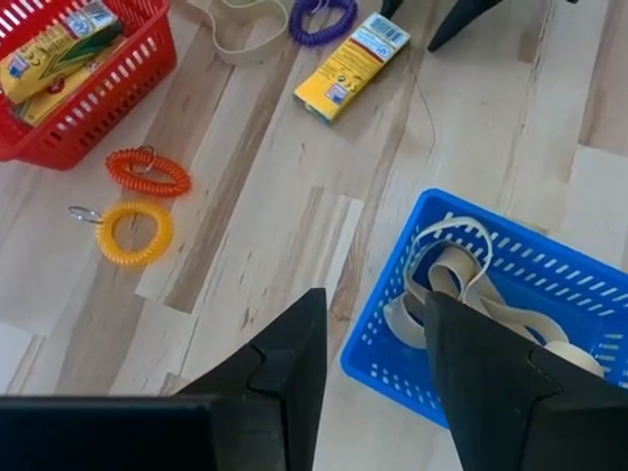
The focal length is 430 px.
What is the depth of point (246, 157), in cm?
31.5
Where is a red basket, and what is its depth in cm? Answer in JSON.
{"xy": [0, 24], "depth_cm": 30.9}
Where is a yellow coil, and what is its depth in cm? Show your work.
Pixel: (128, 259)
Opposite edges: (96, 234), (172, 234)
Size in the image = 172 − 96 = 76 px
True size ≈ 5.4 cm
Depth = focal length × true size / size in the image = 430 × 5.4 / 76 = 30.6 cm
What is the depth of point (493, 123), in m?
0.31
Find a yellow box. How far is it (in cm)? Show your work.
Pixel: (376, 41)
Opposite edges: (335, 50), (367, 83)
Size in the image = √((367 − 335)² + (83 − 50)²) = 46 px
True size ≈ 3.6 cm
Depth = focal length × true size / size in the image = 430 × 3.6 / 46 = 33.7 cm
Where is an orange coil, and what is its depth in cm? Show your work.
Pixel: (128, 157)
Opposite edges: (108, 159), (190, 184)
Size in the image = √((190 − 108)² + (184 − 159)²) = 86 px
True size ≈ 6.3 cm
Depth = focal length × true size / size in the image = 430 × 6.3 / 86 = 31.5 cm
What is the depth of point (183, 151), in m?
0.32
